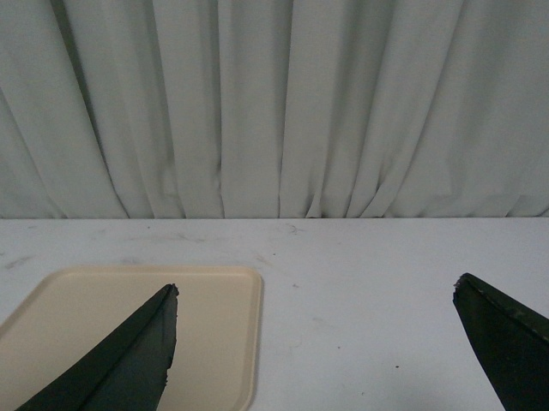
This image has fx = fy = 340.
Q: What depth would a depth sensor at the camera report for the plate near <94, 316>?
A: The plate near <94, 316> sits about 421 mm away.
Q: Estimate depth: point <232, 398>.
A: Depth: 328 mm.
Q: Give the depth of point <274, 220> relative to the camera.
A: It's roughly 610 mm from the lens.
